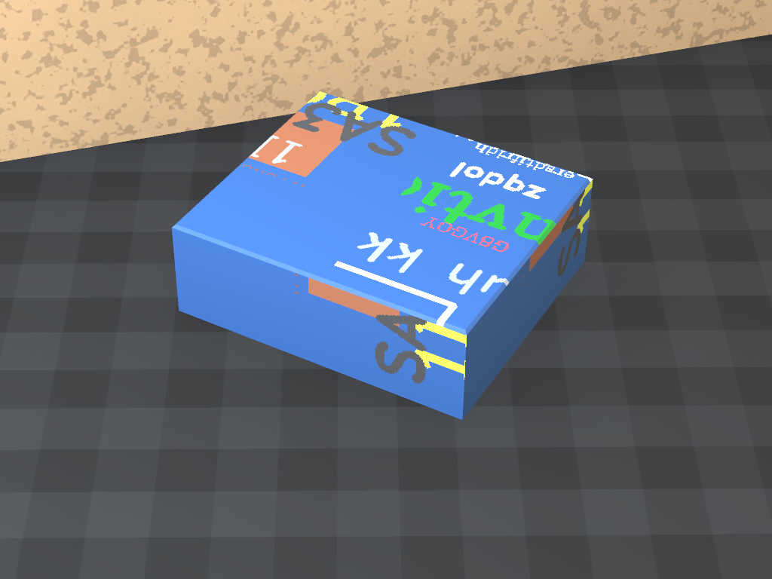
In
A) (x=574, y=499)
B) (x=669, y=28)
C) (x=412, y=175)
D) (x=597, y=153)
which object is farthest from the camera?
(x=669, y=28)

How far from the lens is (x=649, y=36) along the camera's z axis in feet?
1.81

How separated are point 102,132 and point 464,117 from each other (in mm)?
108

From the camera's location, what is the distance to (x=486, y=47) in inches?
21.10

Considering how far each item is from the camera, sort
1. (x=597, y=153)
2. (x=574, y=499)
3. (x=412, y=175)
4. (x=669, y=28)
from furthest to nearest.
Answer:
(x=669, y=28), (x=597, y=153), (x=412, y=175), (x=574, y=499)

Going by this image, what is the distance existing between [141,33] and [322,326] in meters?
0.11

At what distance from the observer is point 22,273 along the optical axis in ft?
1.55

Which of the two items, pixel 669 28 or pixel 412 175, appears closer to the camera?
pixel 412 175

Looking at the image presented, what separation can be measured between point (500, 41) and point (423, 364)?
0.15m

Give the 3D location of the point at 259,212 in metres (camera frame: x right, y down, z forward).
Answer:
(-0.032, -0.019, 0.448)

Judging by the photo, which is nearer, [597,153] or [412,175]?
[412,175]

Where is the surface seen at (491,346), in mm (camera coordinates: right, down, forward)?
(26, 14, 432)

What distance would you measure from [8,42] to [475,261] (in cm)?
14.9

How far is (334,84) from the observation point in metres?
0.53

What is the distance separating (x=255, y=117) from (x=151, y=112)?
0.03 meters

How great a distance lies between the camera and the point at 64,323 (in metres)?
0.46

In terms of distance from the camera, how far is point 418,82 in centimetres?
53.6

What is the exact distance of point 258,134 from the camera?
0.53 meters

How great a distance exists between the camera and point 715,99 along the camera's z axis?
542 mm

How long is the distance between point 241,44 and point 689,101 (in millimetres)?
138

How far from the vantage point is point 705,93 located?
54.4cm

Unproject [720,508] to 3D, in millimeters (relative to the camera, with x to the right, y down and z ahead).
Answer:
(77, 50, 409)
